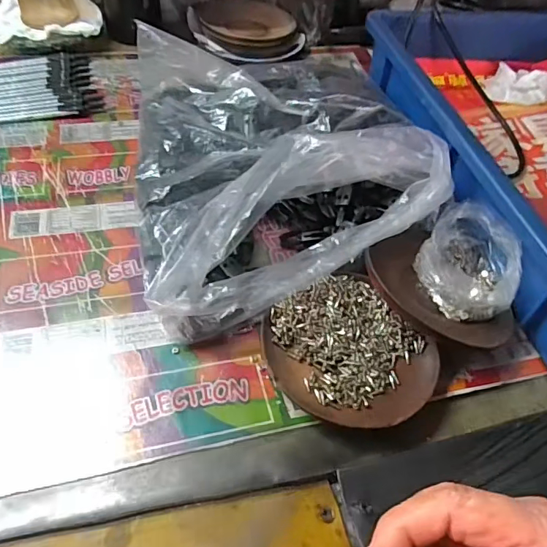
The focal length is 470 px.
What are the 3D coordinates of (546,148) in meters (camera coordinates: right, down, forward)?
(0.292, -0.134, 0.499)

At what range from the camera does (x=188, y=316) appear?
0.298 metres

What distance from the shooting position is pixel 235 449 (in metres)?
0.269

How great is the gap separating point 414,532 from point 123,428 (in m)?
0.171

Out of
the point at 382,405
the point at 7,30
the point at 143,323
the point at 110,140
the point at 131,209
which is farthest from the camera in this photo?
the point at 7,30

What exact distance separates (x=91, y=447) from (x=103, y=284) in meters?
0.119

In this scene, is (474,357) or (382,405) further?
(474,357)

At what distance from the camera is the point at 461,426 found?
0.299 m

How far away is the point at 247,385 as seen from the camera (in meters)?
0.300

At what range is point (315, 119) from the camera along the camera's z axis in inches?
16.87

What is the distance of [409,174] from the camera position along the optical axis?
0.369 meters

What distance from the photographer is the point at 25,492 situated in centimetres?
24.6

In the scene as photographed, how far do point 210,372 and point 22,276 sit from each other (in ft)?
0.507

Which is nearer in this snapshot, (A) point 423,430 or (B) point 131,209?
(A) point 423,430

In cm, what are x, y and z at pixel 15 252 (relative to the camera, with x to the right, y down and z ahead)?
(-19.1, -1.5, 34.7)

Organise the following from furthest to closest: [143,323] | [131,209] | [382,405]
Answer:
[131,209] → [143,323] → [382,405]

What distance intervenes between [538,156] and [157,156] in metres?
0.390

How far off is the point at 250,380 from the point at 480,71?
0.502 meters

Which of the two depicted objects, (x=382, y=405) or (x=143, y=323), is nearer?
(x=382, y=405)

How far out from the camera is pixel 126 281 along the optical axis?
34.2cm

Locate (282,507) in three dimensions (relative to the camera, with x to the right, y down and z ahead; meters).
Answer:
(0.005, 0.128, 0.255)

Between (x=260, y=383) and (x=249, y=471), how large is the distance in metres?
0.056

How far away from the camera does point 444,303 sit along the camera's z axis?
1.092 ft
